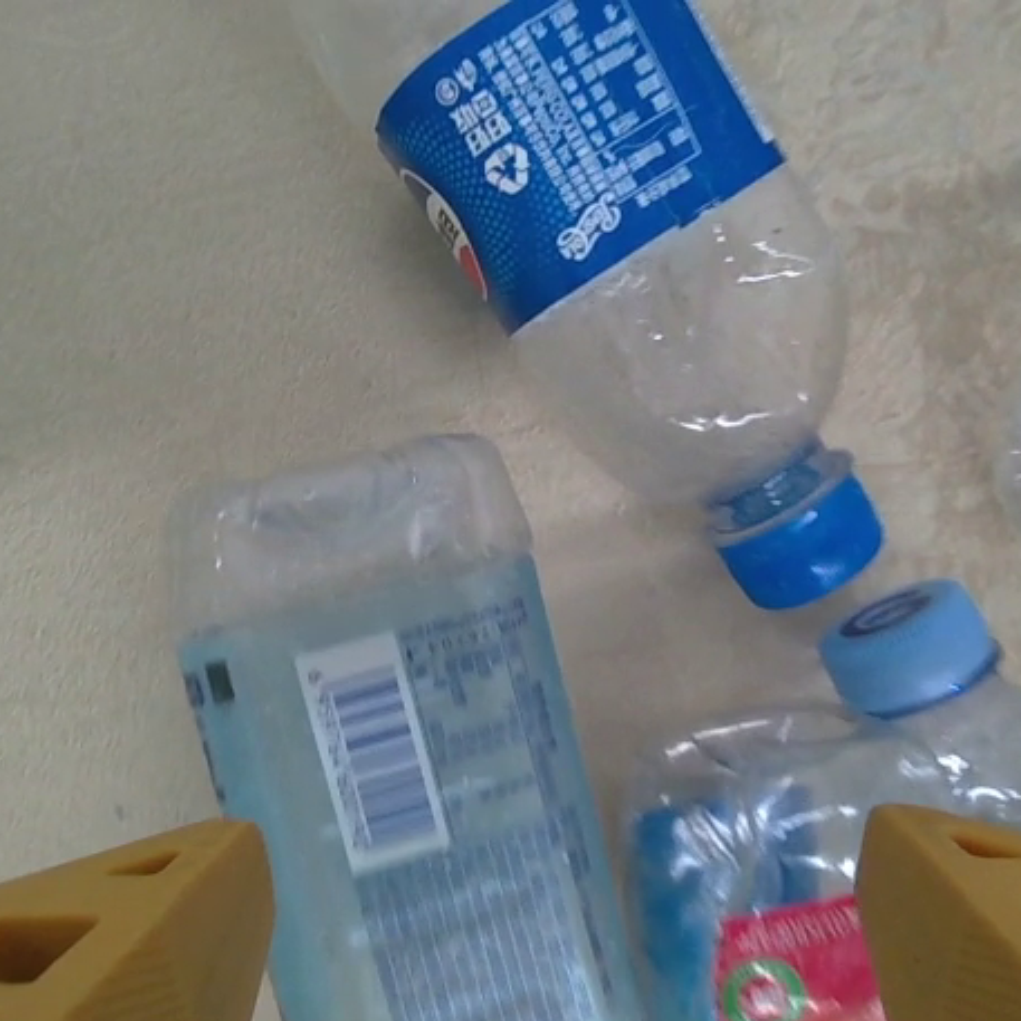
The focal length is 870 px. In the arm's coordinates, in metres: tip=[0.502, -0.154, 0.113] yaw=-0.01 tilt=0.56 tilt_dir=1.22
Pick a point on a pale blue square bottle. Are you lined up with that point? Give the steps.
Pale blue square bottle: at (401, 760)
Spot straight below the gripper: (506, 777)
Offset right in the image: about -0.015 m
Offset up in the image: about 0.004 m
Image right, in the arm's axes = (cos(yaw), sin(yaw)) = (cos(-0.01), sin(-0.01)) = (1.000, -0.010)
Image up, in the arm's axes = (-sin(yaw), cos(yaw)) = (0.010, 1.000)
Move = offset right * image right + offset up * image up = -0.015 * (1.000, -0.010) + 0.004 * (0.010, 1.000) = (-0.015, 0.004) m
Goal = tip + move = (0.502, -0.154) + (-0.015, 0.004) = (0.487, -0.150) m
Length of the move = sqrt((-0.015)^2 + 0.004^2) = 0.016 m
Lined up (within 0.02 m)? 0.016 < 0.02, so yes
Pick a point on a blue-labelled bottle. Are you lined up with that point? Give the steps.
Blue-labelled bottle: at (628, 202)
Spot straight below the gripper: (506, 777)
Offset right in the image: about 0.018 m
Offset up in the image: about 0.089 m
Image right, in the arm's axes = (cos(yaw), sin(yaw)) = (cos(-0.01), sin(-0.01)) = (1.000, -0.010)
Image up, in the arm's axes = (-sin(yaw), cos(yaw)) = (0.010, 1.000)
Move = offset right * image right + offset up * image up = 0.018 * (1.000, -0.010) + 0.089 * (0.010, 1.000) = (0.019, 0.089) m
Goal = tip + move = (0.502, -0.154) + (0.019, 0.089) = (0.521, -0.065) m
Length of the move = sqrt(0.019^2 + 0.089^2) = 0.091 m
Lined up (within 0.02 m)? 0.091 >= 0.02, so no
